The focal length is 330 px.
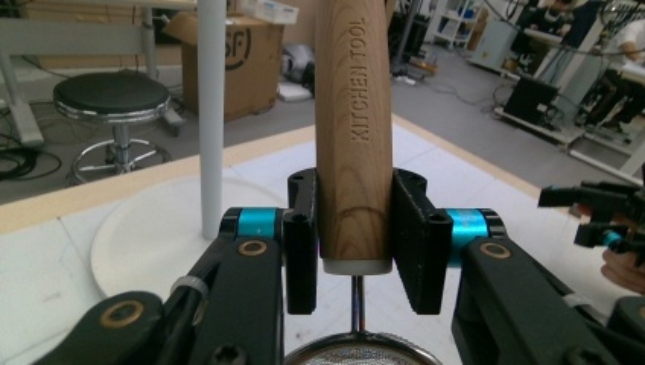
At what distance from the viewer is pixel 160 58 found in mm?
2473

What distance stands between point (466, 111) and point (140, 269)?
3231mm

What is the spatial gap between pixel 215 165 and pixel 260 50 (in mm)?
1803

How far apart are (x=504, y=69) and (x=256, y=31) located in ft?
14.38

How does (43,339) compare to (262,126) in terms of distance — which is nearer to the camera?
(43,339)

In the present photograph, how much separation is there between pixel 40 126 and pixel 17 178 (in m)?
0.41

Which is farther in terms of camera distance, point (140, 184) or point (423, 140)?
point (423, 140)

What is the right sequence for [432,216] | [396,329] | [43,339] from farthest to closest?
[396,329] > [43,339] > [432,216]

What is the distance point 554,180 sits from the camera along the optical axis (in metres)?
2.23

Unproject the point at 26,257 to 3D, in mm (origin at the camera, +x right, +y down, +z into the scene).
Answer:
(-260, 66, 288)

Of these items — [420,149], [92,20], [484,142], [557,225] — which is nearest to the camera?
[557,225]

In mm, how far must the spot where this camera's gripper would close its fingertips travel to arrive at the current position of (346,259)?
32

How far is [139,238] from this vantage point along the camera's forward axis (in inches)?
12.50

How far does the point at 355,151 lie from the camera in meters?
0.09

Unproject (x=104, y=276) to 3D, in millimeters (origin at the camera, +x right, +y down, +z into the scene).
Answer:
(-185, 79, 278)

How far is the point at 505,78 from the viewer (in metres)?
4.64

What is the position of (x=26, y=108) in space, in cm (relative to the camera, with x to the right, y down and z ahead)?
(-135.9, -33.9, 150.5)

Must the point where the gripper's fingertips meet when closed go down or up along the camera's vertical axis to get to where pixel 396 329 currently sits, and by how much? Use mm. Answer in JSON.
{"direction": "down", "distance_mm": 129}

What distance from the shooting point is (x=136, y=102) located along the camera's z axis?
100.3 cm

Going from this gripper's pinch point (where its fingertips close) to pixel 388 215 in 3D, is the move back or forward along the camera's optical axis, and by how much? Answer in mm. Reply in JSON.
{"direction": "back", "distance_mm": 28}

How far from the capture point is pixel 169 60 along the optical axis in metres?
2.53

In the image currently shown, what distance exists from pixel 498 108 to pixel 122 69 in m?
3.13

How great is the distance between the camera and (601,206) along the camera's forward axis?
36.7 cm

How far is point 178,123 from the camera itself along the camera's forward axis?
1.71 m

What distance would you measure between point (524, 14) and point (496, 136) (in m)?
2.94

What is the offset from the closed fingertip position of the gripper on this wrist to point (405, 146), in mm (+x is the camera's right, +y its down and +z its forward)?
(150, -77, 524)
